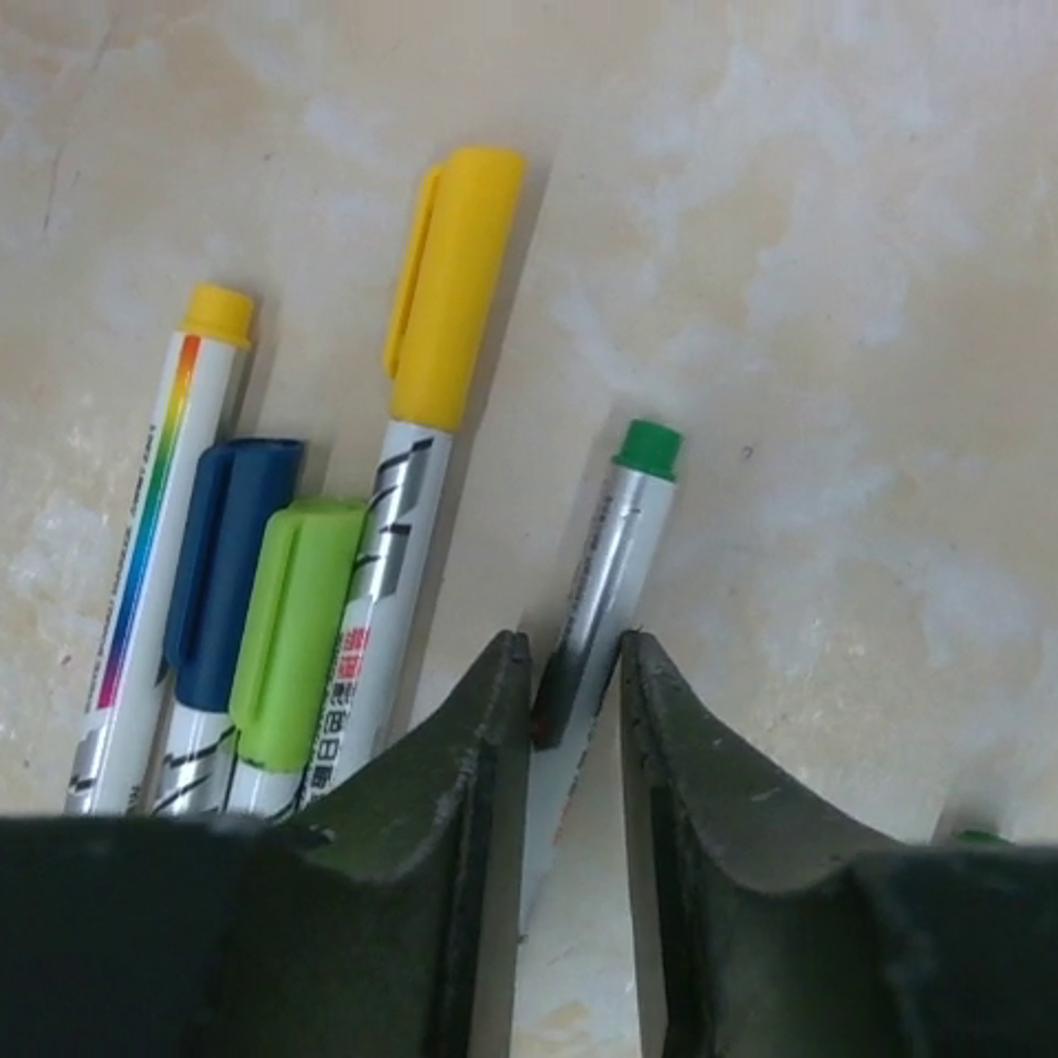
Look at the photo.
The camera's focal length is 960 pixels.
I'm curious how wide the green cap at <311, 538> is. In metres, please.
0.013 m
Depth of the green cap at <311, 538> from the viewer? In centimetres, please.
13.8 cm
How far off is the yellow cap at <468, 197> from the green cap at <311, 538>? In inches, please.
2.2 in
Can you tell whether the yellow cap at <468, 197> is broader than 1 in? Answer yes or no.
no
